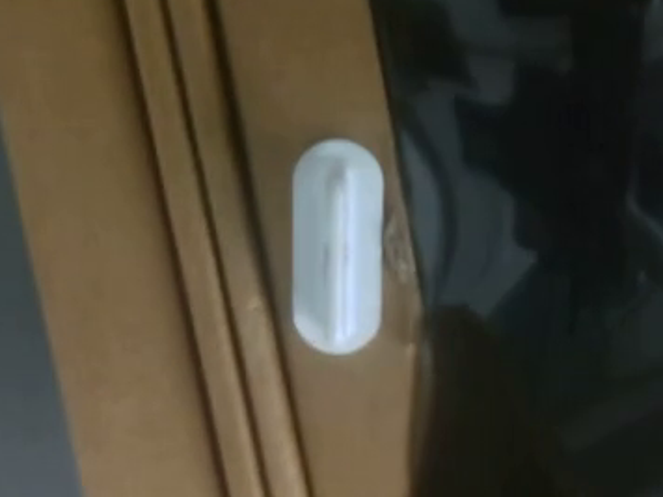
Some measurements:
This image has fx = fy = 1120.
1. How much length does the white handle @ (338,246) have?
~1.6 in
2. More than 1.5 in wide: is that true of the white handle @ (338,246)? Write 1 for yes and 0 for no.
0
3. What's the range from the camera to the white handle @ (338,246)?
~8.0 in
